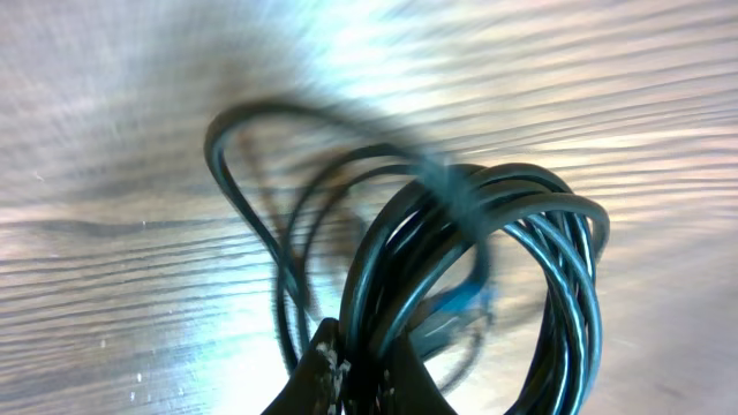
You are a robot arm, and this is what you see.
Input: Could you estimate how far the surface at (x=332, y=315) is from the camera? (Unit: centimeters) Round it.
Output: 18
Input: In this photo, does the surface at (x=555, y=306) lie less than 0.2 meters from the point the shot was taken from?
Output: Yes
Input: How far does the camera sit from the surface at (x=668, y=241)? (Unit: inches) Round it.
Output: 9
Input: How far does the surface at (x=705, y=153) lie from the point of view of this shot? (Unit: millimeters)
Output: 210
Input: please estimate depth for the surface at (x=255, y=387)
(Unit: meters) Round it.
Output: 0.18
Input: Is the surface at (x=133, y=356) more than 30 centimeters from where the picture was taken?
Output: No
